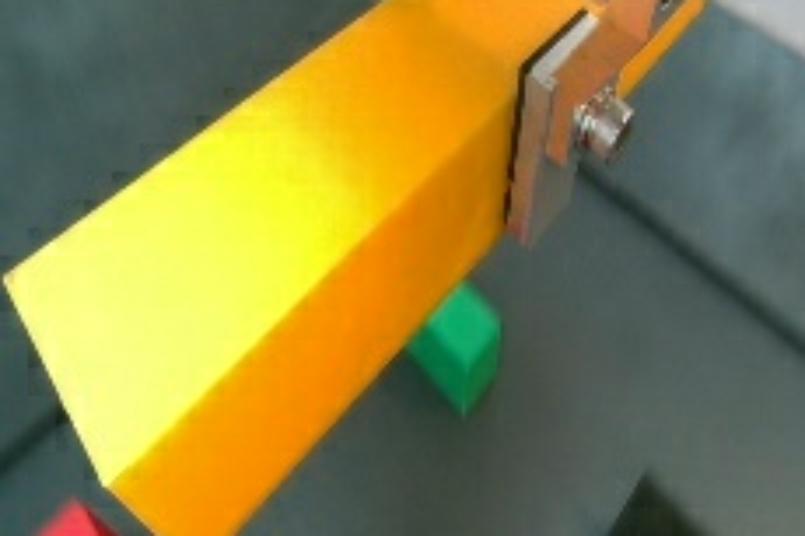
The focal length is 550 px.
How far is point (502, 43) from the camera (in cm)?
13.0
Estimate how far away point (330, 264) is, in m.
0.099
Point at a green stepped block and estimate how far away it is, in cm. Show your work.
Pixel: (460, 348)
Edges: (432, 379), (494, 317)
Span in the image = sqrt((494 - 432)^2 + (379 - 317)^2) = 88 px
True span: about 5.0 cm
Depth = focal length * true span / span in the image = 550 * 5.0 / 88 = 31.2 cm
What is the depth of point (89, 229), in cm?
10.3
